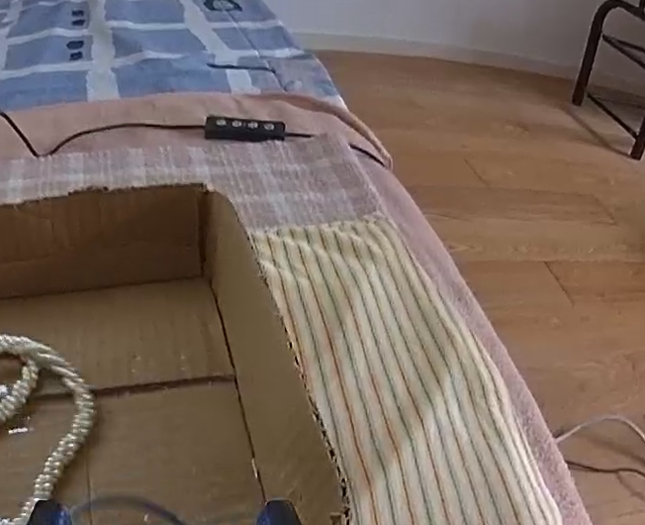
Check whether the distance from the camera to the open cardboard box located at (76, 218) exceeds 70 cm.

no

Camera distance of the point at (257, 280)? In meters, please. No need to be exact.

0.27

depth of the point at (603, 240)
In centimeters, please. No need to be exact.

113

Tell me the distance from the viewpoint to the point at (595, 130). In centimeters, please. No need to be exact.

160

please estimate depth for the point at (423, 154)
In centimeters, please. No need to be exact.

125

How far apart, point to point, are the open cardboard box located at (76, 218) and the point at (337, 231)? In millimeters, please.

172

